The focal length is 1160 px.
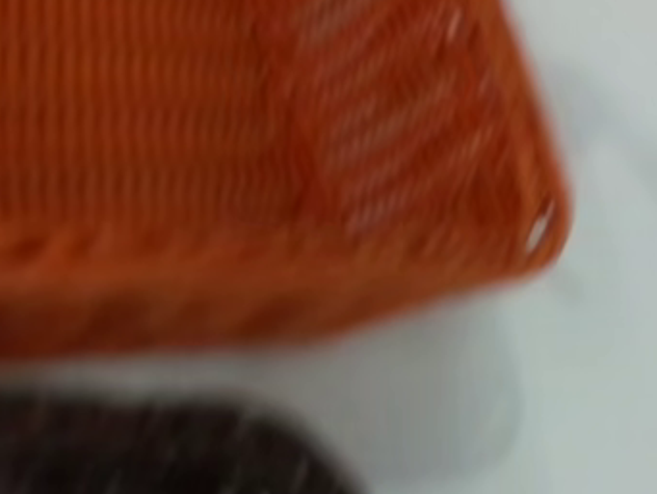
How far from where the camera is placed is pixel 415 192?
0.352 m

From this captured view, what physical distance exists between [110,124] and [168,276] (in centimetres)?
13.3

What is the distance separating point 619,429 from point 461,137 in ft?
0.426

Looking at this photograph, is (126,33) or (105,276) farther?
(126,33)

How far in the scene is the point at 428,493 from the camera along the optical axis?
0.361 meters

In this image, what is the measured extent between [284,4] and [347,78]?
0.150 ft

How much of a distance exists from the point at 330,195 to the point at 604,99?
0.531ft

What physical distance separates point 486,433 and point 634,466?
0.190 feet

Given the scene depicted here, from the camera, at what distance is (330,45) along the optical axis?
0.395 metres

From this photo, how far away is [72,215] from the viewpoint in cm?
35.4

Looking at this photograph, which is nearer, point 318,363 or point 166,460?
point 166,460

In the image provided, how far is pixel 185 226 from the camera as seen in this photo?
0.366 meters

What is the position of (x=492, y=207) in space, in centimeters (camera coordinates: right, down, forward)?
(4.5, -1.1, 32.3)

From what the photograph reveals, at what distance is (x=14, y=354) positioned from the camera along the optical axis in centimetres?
31.5

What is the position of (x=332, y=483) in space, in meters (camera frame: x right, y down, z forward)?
(0.001, 0.053, 0.260)

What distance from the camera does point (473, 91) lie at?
343mm

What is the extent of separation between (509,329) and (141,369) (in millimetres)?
135

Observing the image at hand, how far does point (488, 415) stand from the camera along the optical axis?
0.384 m

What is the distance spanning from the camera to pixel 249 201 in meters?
0.382

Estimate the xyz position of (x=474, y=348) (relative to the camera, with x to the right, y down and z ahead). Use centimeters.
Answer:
(5.0, 3.5, 39.7)
